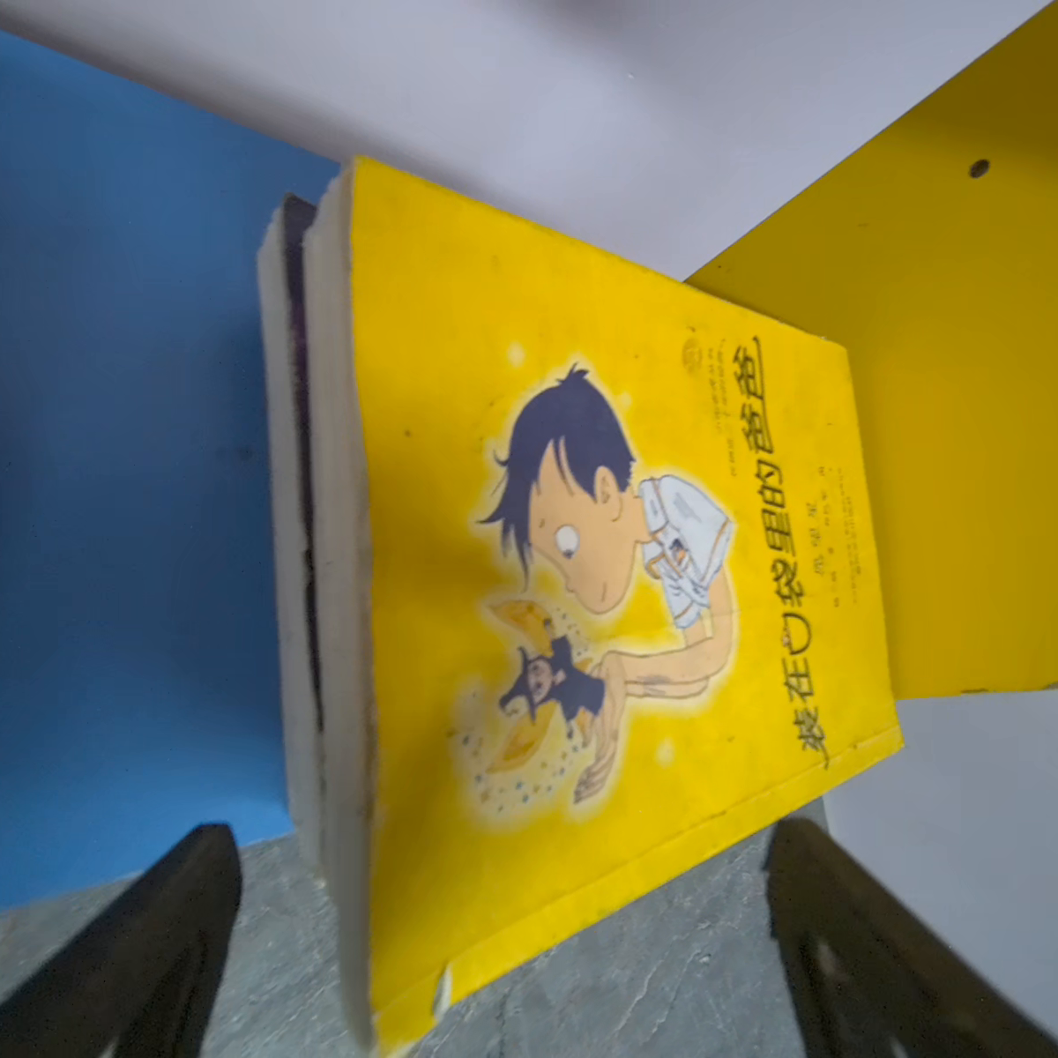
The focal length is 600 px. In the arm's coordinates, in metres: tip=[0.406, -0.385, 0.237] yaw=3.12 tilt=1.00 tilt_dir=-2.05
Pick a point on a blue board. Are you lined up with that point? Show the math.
Blue board: at (26, 711)
Where the gripper would land if lowered straight down: (430, 855)
Offset right in the picture ~ -0.066 m
Offset up in the picture ~ 0.025 m
Picture right, in the arm's axes = (cos(yaw), sin(yaw)) = (cos(3.12), sin(3.12)) = (-1.000, 0.022)
Picture up, in the arm's axes = (-sin(yaw), cos(yaw)) = (-0.022, -1.000)
Move = offset right * picture right + offset up * picture up = -0.066 * (-1.000, 0.022) + 0.025 * (-0.022, -1.000) = (0.065, -0.026) m
New position = tip + move = (0.406, -0.385) + (0.065, -0.026) = (0.471, -0.411) m
Distance to move = sqrt(0.065**2 + (-0.026)**2) = 0.070 m
Lined up (within 0.02 m)? 0.070 >= 0.02, so no
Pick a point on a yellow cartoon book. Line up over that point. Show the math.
Yellow cartoon book: at (584, 600)
Where the gripper would land if lowered straight down: (430, 855)
Offset right in the picture ~ 0.034 m
Offset up in the picture ~ 0.047 m
Picture right, in the arm's axes = (cos(yaw), sin(yaw)) = (cos(3.12), sin(3.12)) = (-1.000, 0.022)
Picture up, in the arm's axes = (-sin(yaw), cos(yaw)) = (-0.022, -1.000)
Move = offset right * picture right + offset up * picture up = 0.034 * (-1.000, 0.022) + 0.047 * (-0.022, -1.000) = (-0.035, -0.046) m
New position = tip + move = (0.406, -0.385) + (-0.035, -0.046) = (0.371, -0.431) m
Distance to move = sqrt((-0.035)**2 + (-0.046)**2) = 0.058 m
Lined up already (within 0.02 m)? 0.058 >= 0.02, so no
